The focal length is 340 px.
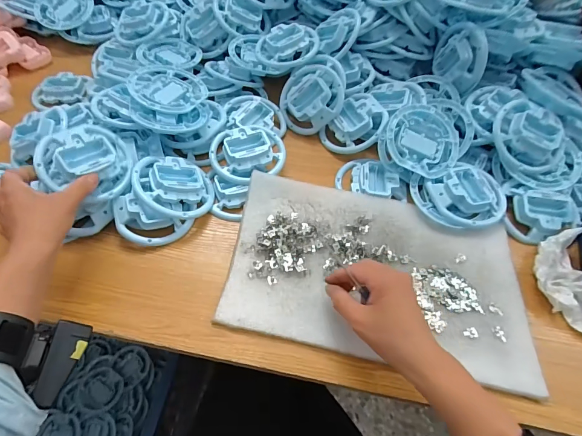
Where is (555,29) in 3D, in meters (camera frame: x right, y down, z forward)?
(0.404, -0.289, 0.554)

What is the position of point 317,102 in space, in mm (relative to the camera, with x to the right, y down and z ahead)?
(37, -170, 512)

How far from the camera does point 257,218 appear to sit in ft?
1.431

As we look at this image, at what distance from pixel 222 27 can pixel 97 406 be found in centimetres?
85.2

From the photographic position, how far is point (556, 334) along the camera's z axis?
394mm

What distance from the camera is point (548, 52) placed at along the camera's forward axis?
531mm

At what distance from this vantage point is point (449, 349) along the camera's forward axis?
1.210 ft

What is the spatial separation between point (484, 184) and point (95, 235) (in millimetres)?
497

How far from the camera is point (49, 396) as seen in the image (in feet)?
0.879

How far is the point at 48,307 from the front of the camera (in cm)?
34.7

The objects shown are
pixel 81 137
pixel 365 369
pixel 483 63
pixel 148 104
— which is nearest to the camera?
pixel 365 369

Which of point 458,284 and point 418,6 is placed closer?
point 458,284

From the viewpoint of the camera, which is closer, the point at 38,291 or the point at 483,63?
the point at 38,291

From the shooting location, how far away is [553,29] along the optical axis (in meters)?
0.553

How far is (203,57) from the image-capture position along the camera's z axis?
57.5 centimetres

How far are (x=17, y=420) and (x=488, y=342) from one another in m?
0.425

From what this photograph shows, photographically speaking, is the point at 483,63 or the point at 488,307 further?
the point at 483,63

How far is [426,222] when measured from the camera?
0.458 m

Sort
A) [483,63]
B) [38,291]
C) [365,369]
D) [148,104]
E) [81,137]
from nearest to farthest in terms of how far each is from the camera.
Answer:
[38,291] < [365,369] < [81,137] < [148,104] < [483,63]

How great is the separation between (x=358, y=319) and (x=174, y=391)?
0.638m

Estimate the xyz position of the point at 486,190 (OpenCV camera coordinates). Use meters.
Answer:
(0.247, -0.035, 0.456)

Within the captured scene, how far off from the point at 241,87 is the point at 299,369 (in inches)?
17.04

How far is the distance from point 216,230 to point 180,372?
0.522m
